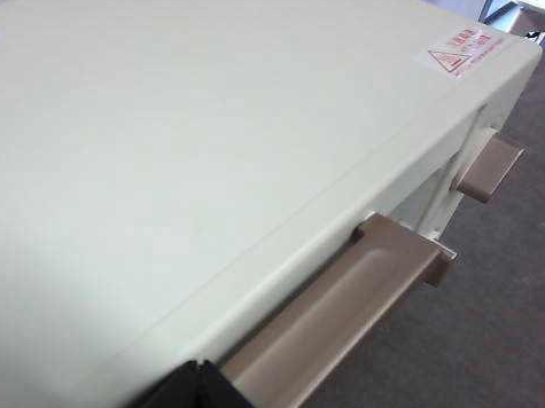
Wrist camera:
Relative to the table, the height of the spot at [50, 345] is zero centimetres.
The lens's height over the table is twelve centimetres.
